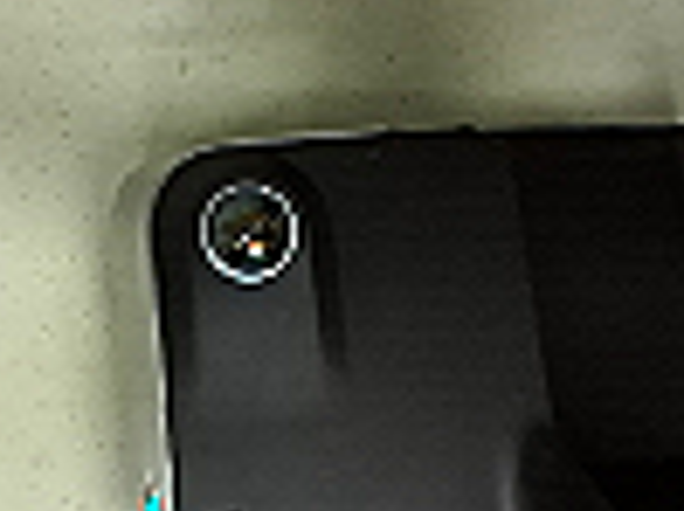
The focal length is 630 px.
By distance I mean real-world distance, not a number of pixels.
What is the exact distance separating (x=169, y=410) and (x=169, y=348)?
33mm

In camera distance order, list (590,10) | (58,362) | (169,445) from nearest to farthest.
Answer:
(169,445), (58,362), (590,10)

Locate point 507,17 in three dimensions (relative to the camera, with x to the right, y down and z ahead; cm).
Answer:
(19.4, -27.9, 74.7)

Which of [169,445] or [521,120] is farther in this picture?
[521,120]

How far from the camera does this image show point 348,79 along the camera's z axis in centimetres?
68.7

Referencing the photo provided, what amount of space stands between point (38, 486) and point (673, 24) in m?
0.907

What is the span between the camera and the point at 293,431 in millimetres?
342

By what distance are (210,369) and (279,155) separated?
0.420ft

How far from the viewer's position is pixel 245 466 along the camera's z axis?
334 mm

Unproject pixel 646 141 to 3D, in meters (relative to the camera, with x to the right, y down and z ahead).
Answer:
(0.237, -0.089, 0.494)

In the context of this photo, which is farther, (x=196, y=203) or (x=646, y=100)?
(x=646, y=100)

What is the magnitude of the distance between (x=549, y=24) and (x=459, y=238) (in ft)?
1.635

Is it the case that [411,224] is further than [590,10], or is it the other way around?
[590,10]

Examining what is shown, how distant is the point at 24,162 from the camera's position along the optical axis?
0.599 meters

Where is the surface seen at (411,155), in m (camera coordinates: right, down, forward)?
(0.042, -0.061, 0.387)

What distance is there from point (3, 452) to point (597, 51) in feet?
2.589

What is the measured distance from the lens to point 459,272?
37.9cm

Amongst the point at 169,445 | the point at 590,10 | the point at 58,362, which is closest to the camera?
the point at 169,445

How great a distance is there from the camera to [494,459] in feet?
1.183

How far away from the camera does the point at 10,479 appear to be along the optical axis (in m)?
0.571

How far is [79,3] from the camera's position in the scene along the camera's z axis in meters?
0.626

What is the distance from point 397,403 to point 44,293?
1.293 ft

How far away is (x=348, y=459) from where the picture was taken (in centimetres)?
34.6
